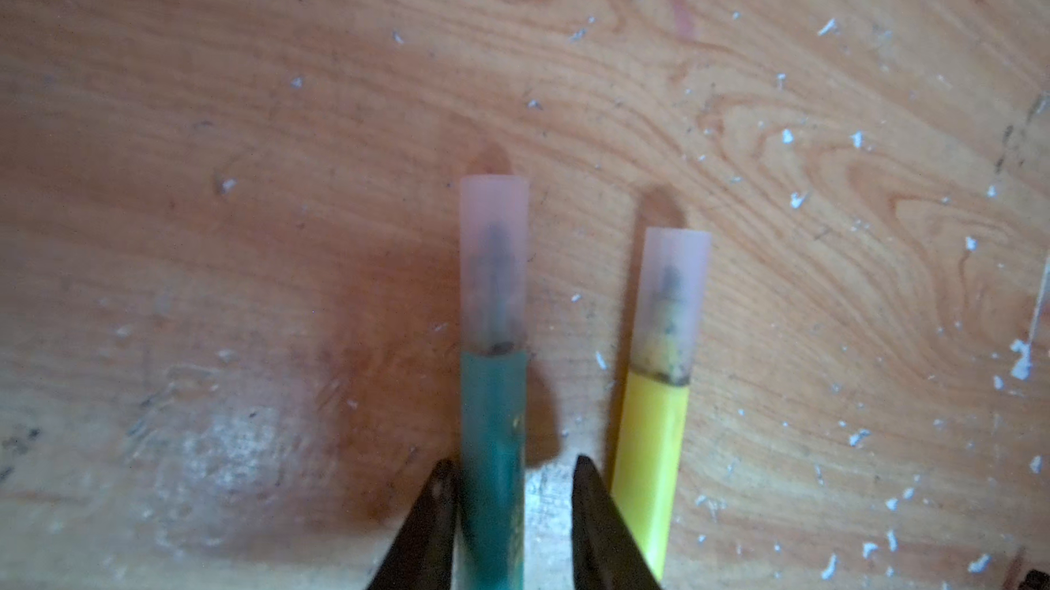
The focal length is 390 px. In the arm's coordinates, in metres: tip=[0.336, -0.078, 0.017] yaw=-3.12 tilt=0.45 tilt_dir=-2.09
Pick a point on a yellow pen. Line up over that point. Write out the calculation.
Yellow pen: pixel (653, 452)
Where the gripper would land: (502, 482)
Error right in the picture ~ 0.037 m
Error up in the picture ~ 0.005 m
Picture right, in the arm's axes = (cos(yaw), sin(yaw)) = (cos(-3.12), sin(-3.12)) = (-1.000, -0.022)
Picture up, in the arm's axes = (-sin(yaw), cos(yaw)) = (0.022, -1.000)
Move = error right * picture right + error up * picture up = 0.037 * (-1.000, -0.022) + 0.005 * (0.022, -1.000) = (-0.037, -0.006) m
Target = tip + move = (0.336, -0.078) + (-0.037, -0.006) = (0.299, -0.084) m
Length of the move = sqrt((-0.037)**2 + (-0.006)**2) = 0.037 m
Lined up to begin with (within 0.02 m)? 0.037 >= 0.02, so no
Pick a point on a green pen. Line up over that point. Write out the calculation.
Green pen: pixel (491, 465)
Where the gripper would land: (502, 482)
Error right in the picture ~ -0.004 m
Error up in the picture ~ 0.008 m
Picture right, in the arm's axes = (cos(yaw), sin(yaw)) = (cos(-3.12), sin(-3.12)) = (-1.000, -0.022)
Picture up, in the arm's axes = (-sin(yaw), cos(yaw)) = (0.022, -1.000)
Move = error right * picture right + error up * picture up = -0.004 * (-1.000, -0.022) + 0.008 * (0.022, -1.000) = (0.004, -0.008) m
Target = tip + move = (0.336, -0.078) + (0.004, -0.008) = (0.340, -0.086) m
Length of the move = sqrt(0.004**2 + (-0.008)**2) = 0.009 m
Lined up to begin with (within 0.02 m)? 0.009 < 0.02, so yes
